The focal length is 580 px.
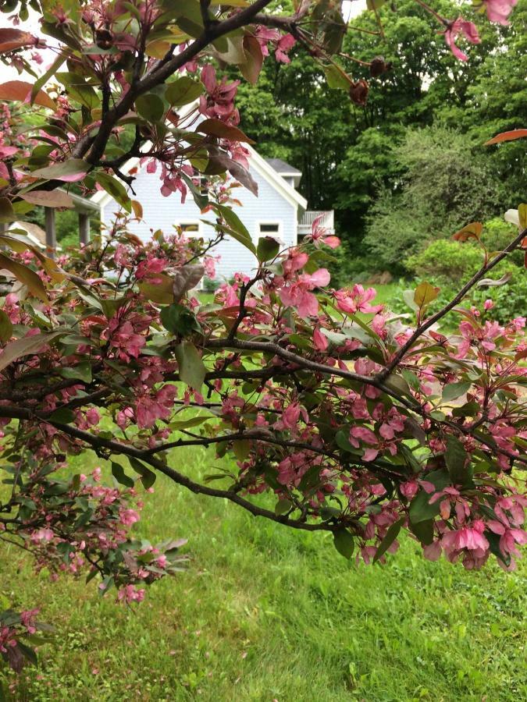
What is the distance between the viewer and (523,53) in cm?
2016

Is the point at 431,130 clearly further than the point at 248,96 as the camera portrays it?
No

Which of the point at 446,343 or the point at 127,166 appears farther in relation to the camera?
the point at 127,166

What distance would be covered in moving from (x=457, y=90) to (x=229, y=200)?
26.8m

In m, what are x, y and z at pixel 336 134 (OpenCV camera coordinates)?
(3.46, -10.20, 27.30)

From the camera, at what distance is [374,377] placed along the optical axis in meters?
0.83

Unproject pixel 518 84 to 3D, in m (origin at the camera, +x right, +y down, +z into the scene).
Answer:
(8.49, -8.89, 19.34)

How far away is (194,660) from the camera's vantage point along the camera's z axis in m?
2.12

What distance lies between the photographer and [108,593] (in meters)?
2.59

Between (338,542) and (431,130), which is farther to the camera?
(431,130)

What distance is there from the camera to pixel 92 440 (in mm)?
1239

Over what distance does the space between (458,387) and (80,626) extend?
6.92 ft

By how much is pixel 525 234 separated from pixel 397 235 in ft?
64.3

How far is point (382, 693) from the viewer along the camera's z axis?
1.97 m

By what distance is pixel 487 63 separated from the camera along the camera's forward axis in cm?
2028

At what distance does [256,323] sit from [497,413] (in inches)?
16.9

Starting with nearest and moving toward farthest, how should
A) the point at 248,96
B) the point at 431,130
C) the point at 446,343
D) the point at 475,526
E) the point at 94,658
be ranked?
the point at 475,526 → the point at 446,343 → the point at 94,658 → the point at 431,130 → the point at 248,96

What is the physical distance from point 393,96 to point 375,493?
97.3 feet

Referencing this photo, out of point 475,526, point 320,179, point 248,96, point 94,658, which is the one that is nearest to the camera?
point 475,526

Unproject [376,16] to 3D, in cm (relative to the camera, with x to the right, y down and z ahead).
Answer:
(13, -37, 64)

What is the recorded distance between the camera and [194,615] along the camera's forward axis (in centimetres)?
239

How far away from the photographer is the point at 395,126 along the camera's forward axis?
83.8ft

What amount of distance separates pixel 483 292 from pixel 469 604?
20.9 ft
